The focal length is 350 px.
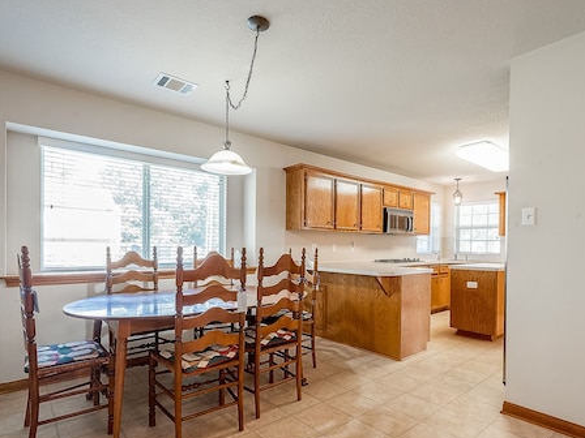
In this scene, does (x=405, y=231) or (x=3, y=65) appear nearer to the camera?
(x=3, y=65)

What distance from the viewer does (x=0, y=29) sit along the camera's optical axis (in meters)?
2.22

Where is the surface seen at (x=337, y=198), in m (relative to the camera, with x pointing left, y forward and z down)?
(-0.64, 4.92, -0.29)

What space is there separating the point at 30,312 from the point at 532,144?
3317 mm

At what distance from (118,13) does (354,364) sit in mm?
3382

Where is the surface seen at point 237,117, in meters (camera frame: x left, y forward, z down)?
(0.60, 3.79, -1.10)

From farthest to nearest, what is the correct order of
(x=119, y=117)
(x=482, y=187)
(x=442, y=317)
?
(x=482, y=187) → (x=442, y=317) → (x=119, y=117)

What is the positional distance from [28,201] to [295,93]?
2.53m

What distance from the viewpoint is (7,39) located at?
233 centimetres

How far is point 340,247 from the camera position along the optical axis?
216 inches

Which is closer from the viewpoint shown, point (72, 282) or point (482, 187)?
point (72, 282)

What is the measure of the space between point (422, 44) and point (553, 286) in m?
1.83

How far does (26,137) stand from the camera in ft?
9.94

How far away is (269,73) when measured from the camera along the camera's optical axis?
9.17 feet

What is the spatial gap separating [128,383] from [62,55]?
2.61 metres

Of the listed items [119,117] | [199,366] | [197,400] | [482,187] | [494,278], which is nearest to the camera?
[199,366]

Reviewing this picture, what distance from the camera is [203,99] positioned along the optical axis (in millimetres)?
3299

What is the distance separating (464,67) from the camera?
8.73 ft

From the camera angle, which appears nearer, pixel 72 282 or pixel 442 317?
pixel 72 282

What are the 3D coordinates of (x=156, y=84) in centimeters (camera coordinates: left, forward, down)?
(116, 297, -115)

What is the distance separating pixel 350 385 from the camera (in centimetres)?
290

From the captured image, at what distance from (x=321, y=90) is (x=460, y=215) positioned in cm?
550

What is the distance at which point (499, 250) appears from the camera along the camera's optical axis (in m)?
6.63
